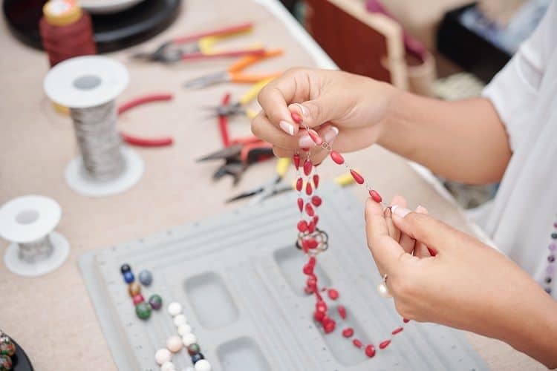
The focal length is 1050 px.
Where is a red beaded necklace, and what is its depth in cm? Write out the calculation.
Position in the image: (320, 237)
Edge pixels: (298, 115), (367, 355)
Size in the image = √((367 - 298)² + (355 - 115)²) = 250 px
Physical size ≈ 16.9 cm
Depth = focal length · physical size / size in the image = 1050 · 16.9 / 250 = 71.0 cm
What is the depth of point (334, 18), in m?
1.097
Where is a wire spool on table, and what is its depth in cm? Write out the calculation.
Position in the image: (94, 124)
Edge pixels: (79, 57), (111, 194)
Size in the image = √((111 - 79)² + (194 - 57)²) = 141 px
Physical size ≈ 10.3 cm
Depth = focal length · physical size / size in the image = 1050 · 10.3 / 141 = 76.7 cm
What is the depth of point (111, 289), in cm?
71.8
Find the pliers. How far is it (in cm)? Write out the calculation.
Position in the image: (200, 46)
Edge pixels: (133, 56), (262, 47)
Size in the image = √((262 - 133)² + (56 - 47)²) = 129 px
Physical size ≈ 11.3 cm
Depth = focal length · physical size / size in the image = 1050 · 11.3 / 129 = 92.0 cm
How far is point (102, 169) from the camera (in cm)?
78.7
